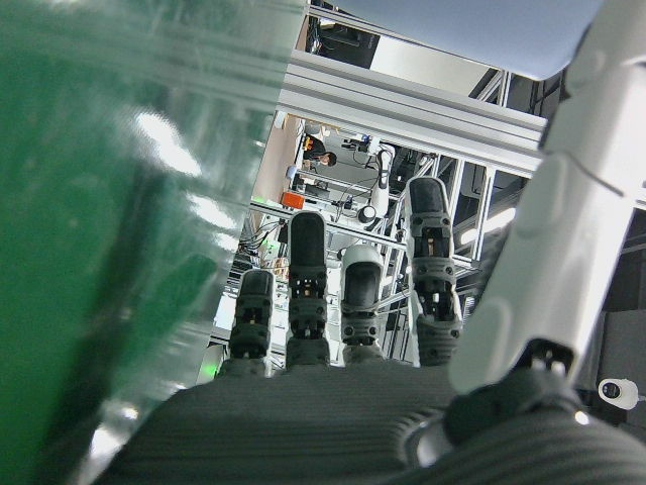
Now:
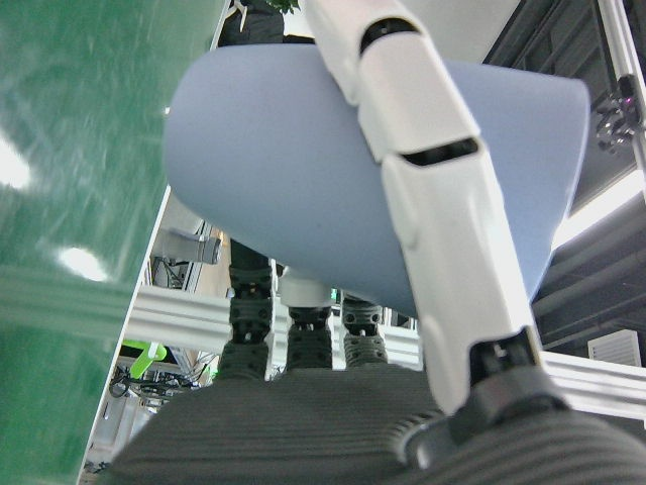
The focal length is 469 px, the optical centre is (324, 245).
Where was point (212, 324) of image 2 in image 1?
[347, 94]
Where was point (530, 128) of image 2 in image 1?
out of view
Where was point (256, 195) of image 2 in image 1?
out of view
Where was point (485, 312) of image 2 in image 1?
moved
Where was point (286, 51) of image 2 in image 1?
out of view
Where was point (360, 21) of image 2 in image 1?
out of view
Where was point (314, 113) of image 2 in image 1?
out of view
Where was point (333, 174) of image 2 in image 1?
out of view
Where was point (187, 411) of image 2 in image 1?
on the gripper
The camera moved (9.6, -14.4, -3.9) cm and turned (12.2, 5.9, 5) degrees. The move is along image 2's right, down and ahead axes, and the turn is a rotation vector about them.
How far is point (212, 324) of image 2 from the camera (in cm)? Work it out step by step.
In image 1: (347, 94)
Lens distortion: small
Corrected for the turn = (347, 94) rotated by (-12.2, -5.9, -5) degrees = (290, 199)
Parallax in y = 199 - 324 = -125 px
Pixels from centre = 199 - 245 = -46 px
Depth = (focal length * move down - pixels from centre * move ahead) / parallax = (469 * (-14.4) - (-46) * (-3.9)) / (-125) = (-6753.6 - 179.4) / (-125) = -6933 / (-125) = 55.5 cm
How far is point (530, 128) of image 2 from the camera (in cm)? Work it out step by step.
In image 1: out of view, so can't triangulate
Depth by eye ≈ 9.8 cm
